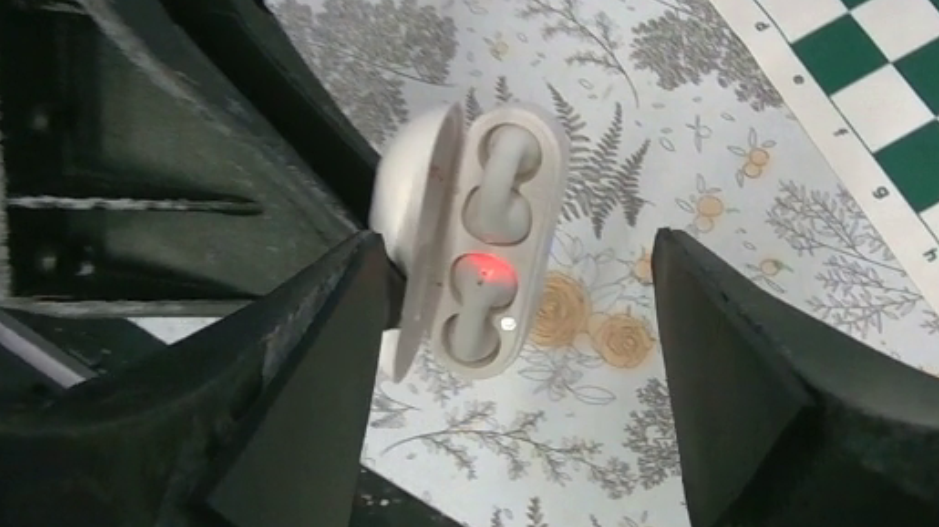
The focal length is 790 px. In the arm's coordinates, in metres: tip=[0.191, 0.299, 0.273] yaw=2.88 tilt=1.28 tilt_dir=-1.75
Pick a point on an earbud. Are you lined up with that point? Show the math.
Earbud: at (484, 279)
Where the gripper would land if lowered straight down: (668, 390)
Error right in the image ≈ -0.016 m
Error up in the image ≈ 0.001 m
Image right, in the arm's axes = (cos(yaw), sin(yaw)) = (cos(2.88), sin(2.88)) = (-0.966, 0.259)
Image up, in the arm's axes = (-sin(yaw), cos(yaw)) = (-0.259, -0.966)
Move = error right × image right + error up × image up = -0.016 × (-0.966, 0.259) + 0.001 × (-0.259, -0.966) = (0.015, -0.005) m
Target = tip + move = (0.191, 0.299) + (0.015, -0.005) = (0.206, 0.294) m
Length of the move = √(0.015² + (-0.005)²) = 0.016 m
Lined up (within 0.02 m)? 0.016 < 0.02, so yes
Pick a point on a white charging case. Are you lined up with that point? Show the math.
White charging case: at (436, 154)
Where the gripper would land if lowered straight down: (668, 390)
Error right in the image ≈ -0.017 m
Error up in the image ≈ 0.021 m
Image right, in the arm's axes = (cos(yaw), sin(yaw)) = (cos(2.88), sin(2.88)) = (-0.966, 0.259)
Image up, in the arm's axes = (-sin(yaw), cos(yaw)) = (-0.259, -0.966)
Move = error right × image right + error up × image up = -0.017 × (-0.966, 0.259) + 0.021 × (-0.259, -0.966) = (0.011, -0.025) m
Target = tip + move = (0.191, 0.299) + (0.011, -0.025) = (0.202, 0.274) m
Length of the move = √(0.011² + (-0.025)²) = 0.027 m
Lined up (within 0.02 m)? 0.027 ≥ 0.02, so no
